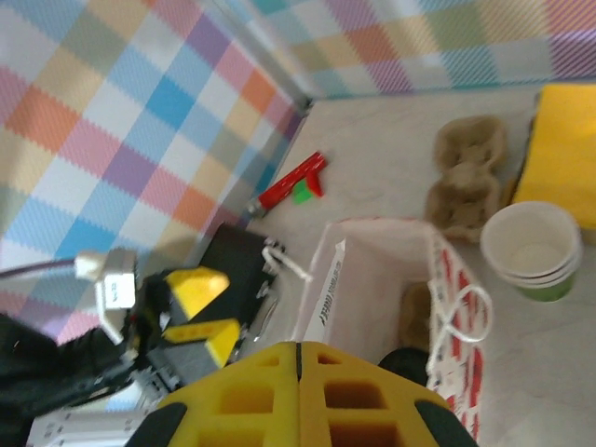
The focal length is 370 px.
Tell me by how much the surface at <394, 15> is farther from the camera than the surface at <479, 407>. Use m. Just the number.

0.186

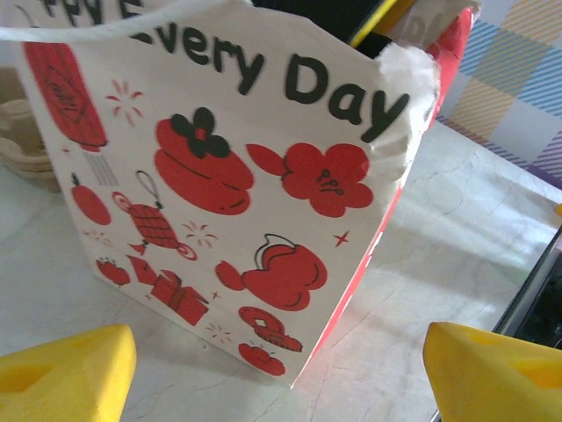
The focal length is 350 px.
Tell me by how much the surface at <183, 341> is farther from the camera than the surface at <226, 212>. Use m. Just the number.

0.113

